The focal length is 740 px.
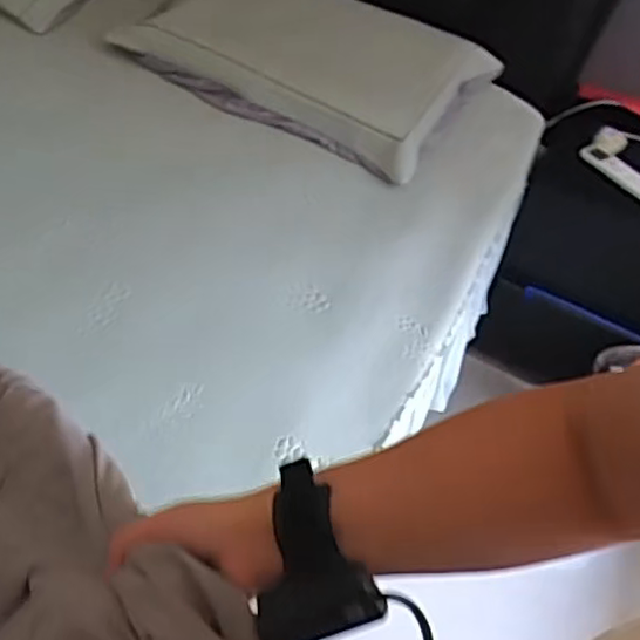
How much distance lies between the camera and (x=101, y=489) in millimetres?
533

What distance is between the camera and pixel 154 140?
49.58 inches

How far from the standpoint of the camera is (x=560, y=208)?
1420 mm

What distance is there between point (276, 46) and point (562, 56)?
1.819ft

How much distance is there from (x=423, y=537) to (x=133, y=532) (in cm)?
18.1

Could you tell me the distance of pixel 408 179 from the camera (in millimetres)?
1300

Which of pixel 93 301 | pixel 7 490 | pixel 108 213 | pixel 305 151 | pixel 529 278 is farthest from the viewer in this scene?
pixel 529 278

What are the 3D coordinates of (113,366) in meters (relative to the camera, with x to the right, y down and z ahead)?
(-0.286, 0.064, 0.979)

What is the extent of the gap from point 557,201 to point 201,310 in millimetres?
720

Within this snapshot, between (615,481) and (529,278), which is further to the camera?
(529,278)

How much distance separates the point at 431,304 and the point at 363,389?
17.4 centimetres

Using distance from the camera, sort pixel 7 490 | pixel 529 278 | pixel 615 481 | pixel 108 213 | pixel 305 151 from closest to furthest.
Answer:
pixel 615 481 → pixel 7 490 → pixel 108 213 → pixel 305 151 → pixel 529 278

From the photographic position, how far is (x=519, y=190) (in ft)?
4.726

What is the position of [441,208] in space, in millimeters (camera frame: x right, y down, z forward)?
(206, -202, 1367)

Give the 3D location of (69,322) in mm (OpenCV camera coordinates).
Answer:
(-359, 5, 1008)

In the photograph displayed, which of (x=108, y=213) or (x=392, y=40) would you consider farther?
(x=392, y=40)

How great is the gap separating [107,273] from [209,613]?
723 millimetres

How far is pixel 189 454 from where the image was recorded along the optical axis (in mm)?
995

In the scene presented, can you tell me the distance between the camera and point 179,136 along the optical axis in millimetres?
1287

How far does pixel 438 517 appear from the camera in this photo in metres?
0.451

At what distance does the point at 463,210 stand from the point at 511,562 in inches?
39.61

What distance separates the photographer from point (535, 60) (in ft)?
4.944

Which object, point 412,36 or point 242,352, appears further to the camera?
point 412,36
